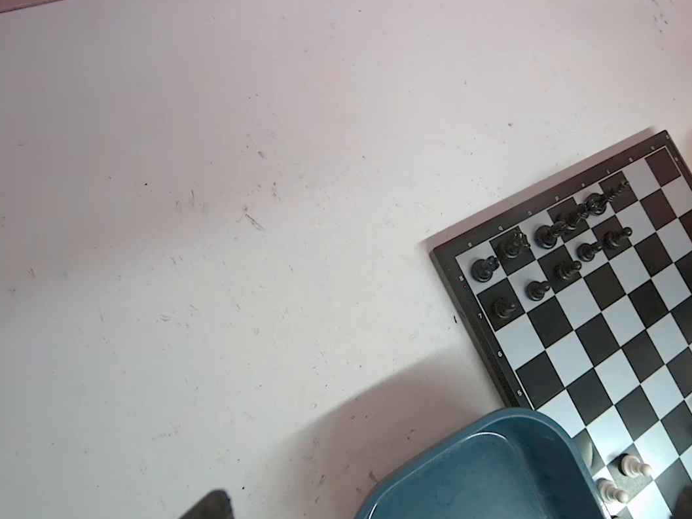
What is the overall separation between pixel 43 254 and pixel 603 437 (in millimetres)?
426

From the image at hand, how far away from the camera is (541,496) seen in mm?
310

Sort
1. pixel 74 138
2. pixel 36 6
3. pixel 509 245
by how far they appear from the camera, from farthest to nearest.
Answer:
pixel 36 6, pixel 74 138, pixel 509 245

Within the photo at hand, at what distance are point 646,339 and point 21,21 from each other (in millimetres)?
548

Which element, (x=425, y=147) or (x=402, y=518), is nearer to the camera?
(x=402, y=518)

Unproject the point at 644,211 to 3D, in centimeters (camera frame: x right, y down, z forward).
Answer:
(28.0, -4.3, 36.3)

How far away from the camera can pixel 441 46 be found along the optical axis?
1.362 feet

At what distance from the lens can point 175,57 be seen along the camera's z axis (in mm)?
397

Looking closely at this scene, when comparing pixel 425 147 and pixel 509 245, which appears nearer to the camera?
pixel 509 245

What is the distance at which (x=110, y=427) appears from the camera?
0.325 metres

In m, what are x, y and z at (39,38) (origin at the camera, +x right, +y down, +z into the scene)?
(-0.220, -0.154, 0.395)

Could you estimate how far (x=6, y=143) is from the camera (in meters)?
0.372

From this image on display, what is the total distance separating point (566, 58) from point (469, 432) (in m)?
0.369

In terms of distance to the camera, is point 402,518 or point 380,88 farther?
point 380,88

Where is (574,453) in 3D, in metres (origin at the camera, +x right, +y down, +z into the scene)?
(0.150, 0.120, 0.261)

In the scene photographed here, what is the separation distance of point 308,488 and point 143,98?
301 mm

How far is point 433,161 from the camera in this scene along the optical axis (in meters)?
0.384

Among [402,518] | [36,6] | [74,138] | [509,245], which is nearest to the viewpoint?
[402,518]

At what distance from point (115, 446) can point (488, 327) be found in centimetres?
26.3

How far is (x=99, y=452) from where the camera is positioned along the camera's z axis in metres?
0.321

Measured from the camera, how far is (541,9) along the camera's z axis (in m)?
0.435

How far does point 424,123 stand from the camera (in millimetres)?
393
